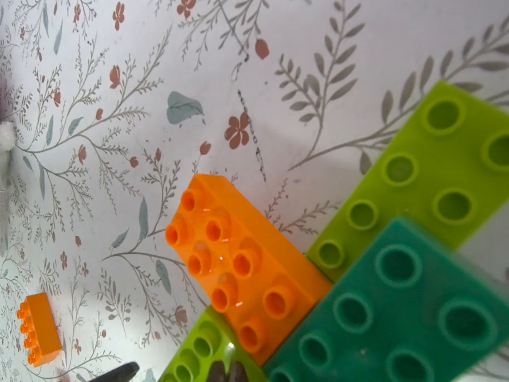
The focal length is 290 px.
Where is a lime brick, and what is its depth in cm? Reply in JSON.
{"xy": [465, 153], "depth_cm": 6.9}
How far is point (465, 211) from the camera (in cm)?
6.9
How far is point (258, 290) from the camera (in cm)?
8.8
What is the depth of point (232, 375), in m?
0.086
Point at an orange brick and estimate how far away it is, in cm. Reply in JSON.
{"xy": [261, 283], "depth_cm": 8.7}
